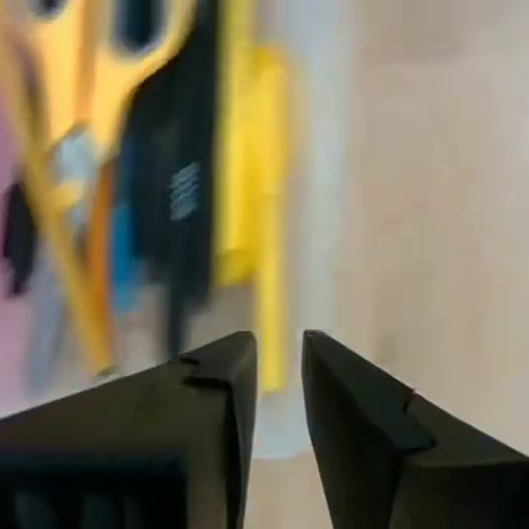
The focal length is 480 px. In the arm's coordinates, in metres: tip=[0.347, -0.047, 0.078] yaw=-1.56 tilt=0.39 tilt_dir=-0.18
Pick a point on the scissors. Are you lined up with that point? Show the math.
Scissors: pixel (91, 72)
Spot straight below the gripper: (228, 324)
Gap right in the image ≈ -0.052 m
Gap up in the image ≈ 0.095 m
Image right, in the arm's axes = (cos(yaw), sin(yaw)) = (cos(-1.56), sin(-1.56)) = (0.011, -1.000)
Image up, in the arm's axes = (-sin(yaw), cos(yaw)) = (1.000, 0.011)
Move = gap right × image right + gap up × image up = -0.052 × (0.011, -1.000) + 0.095 × (1.000, 0.011) = (0.094, 0.053) m
Goal = tip + move = (0.347, -0.047) + (0.094, 0.053) = (0.441, 0.006) m
Length of the move = √(0.094² + 0.053²) = 0.108 m
Lined up (within 0.02 m)? 0.108 ≥ 0.02, so no
